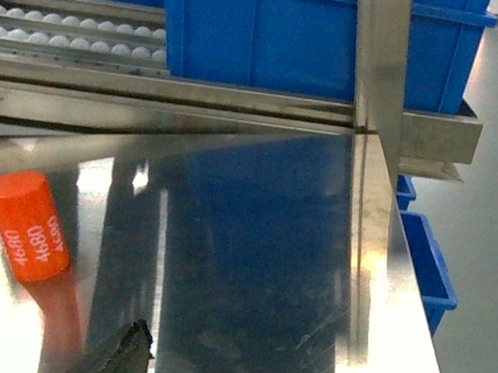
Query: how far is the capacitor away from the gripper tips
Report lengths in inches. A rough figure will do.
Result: 16 in
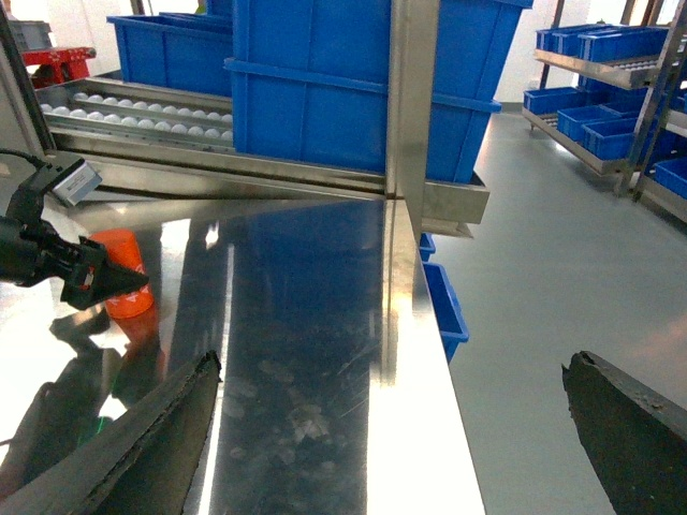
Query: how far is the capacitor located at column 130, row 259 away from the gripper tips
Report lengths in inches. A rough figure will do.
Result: 16 in
